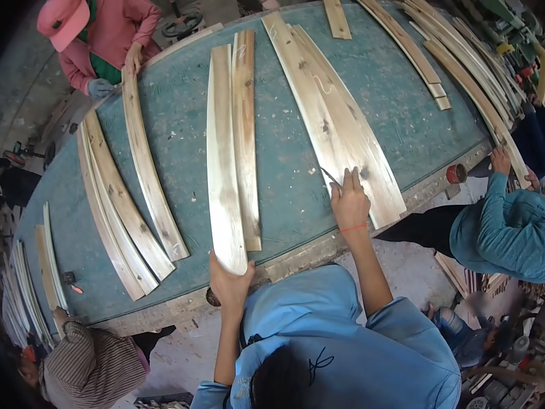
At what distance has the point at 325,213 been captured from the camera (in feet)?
1.72

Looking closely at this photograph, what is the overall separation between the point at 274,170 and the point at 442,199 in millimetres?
1582

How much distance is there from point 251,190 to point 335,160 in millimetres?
219

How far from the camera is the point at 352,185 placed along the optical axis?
1.321ft

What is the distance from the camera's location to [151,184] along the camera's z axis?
1.723 ft

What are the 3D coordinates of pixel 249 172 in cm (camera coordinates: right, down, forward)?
(-5.9, -8.0, 52.1)

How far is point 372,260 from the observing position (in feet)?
1.23

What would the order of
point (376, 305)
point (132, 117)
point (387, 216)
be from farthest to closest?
1. point (132, 117)
2. point (387, 216)
3. point (376, 305)

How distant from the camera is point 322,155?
50.7cm

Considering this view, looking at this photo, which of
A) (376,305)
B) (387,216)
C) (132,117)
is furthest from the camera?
(132,117)

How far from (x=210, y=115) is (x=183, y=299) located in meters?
0.53

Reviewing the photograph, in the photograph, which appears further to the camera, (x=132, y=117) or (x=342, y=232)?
(x=132, y=117)

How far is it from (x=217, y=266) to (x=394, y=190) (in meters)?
0.46

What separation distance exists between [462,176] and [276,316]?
0.71 metres

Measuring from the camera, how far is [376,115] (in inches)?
21.30

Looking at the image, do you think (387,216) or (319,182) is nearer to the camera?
(387,216)

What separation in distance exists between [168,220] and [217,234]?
17.9cm

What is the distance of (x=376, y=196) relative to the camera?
0.47 meters

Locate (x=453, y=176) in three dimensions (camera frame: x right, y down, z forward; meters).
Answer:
(0.585, -0.094, 0.493)

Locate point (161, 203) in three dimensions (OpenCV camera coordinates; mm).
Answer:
(-308, -2, 525)

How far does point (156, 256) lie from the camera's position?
1.768ft

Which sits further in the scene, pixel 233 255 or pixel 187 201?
pixel 187 201

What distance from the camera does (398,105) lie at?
53.9 cm
